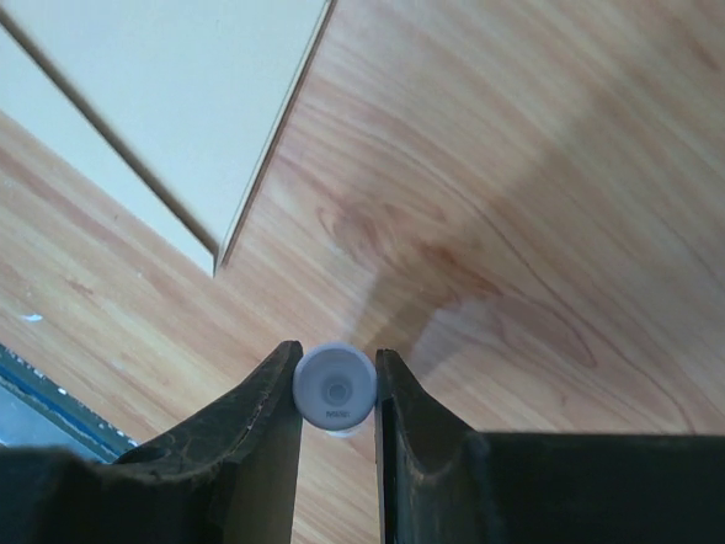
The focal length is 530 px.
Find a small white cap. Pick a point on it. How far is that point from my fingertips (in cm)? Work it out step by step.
Where the fingertips would meet: pixel (339, 356), depth ≈ 14.9 cm
Small white cap: pixel (334, 374), depth ≈ 11.8 cm
Forward = object depth - fingertip depth = 11.8 - 14.9 = -3.1 cm
Right of the fingertips ≈ 0.0 cm
Down from the fingertips ≈ 0.0 cm
Distance = sqrt(forward^2 + right^2 + down^2) = sqrt((-3.1)^2 + 0.0^2 + 0.0^2) = 3.1 cm
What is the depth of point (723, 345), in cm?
11.4
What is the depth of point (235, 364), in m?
0.237
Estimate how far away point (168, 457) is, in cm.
7.2
